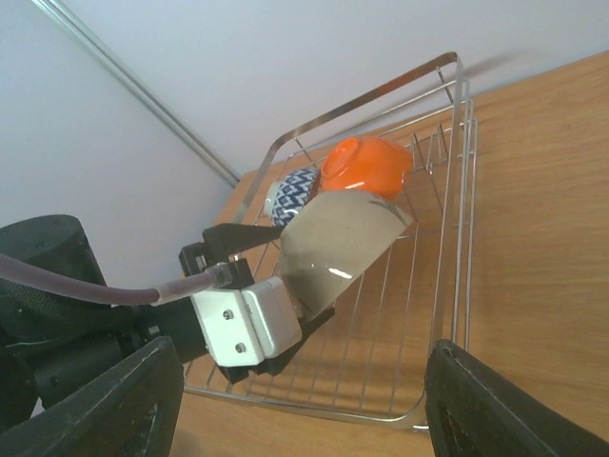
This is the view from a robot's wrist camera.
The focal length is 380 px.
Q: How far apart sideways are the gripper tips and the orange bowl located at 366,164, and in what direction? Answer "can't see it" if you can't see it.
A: right: 6.4 centimetres
